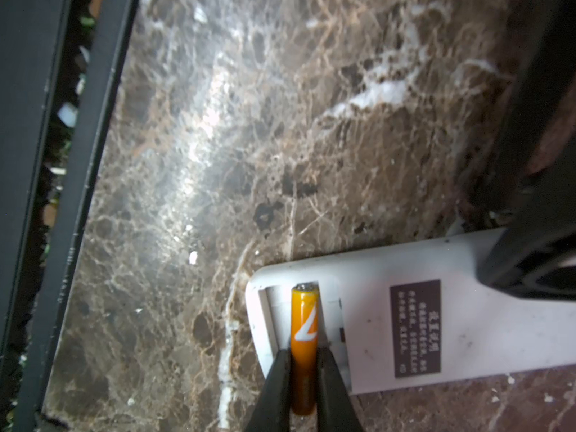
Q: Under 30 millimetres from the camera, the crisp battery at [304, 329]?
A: no
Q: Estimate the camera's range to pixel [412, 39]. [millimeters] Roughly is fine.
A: 81 millimetres
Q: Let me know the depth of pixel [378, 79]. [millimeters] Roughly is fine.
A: 83 millimetres
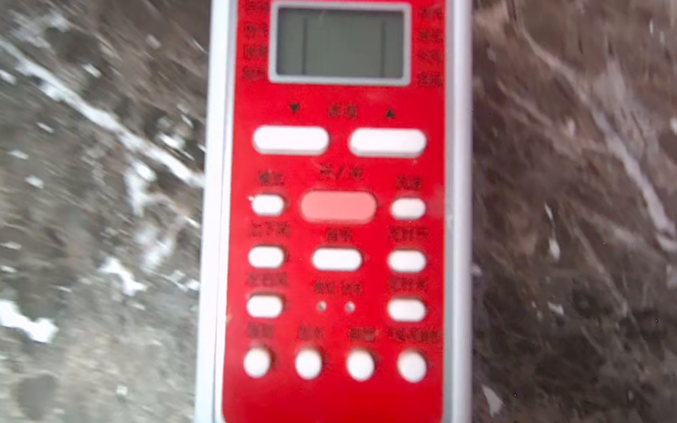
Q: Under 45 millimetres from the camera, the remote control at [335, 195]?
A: no
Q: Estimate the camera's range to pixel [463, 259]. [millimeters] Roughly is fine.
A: 90 millimetres
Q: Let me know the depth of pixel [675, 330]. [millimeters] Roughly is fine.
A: 159 millimetres
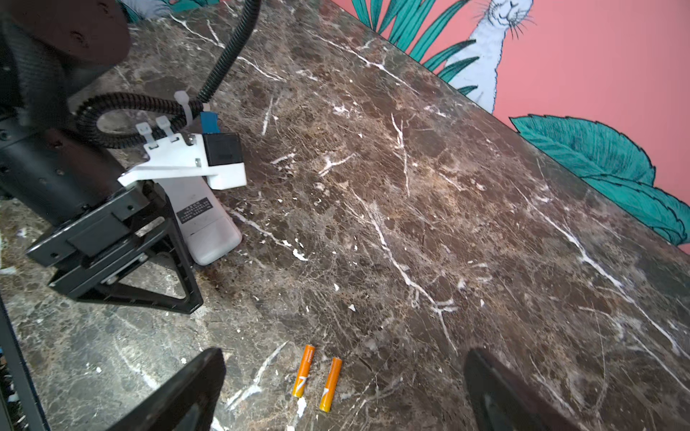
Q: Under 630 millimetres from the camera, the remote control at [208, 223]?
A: yes
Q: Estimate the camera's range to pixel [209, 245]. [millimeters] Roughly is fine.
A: 269 millimetres
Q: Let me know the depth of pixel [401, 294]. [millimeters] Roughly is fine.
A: 292 millimetres
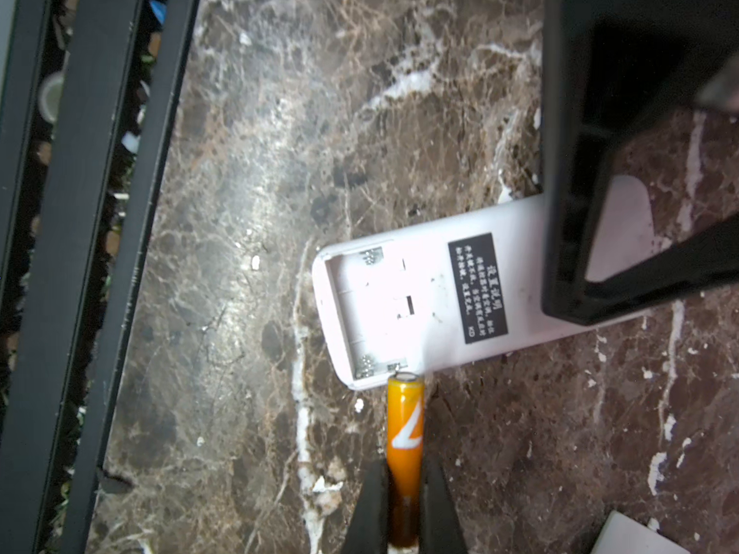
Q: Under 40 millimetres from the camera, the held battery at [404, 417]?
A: no
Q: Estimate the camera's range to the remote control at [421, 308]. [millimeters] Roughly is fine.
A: 121 millimetres
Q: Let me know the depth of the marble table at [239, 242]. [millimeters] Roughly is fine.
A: 140 millimetres
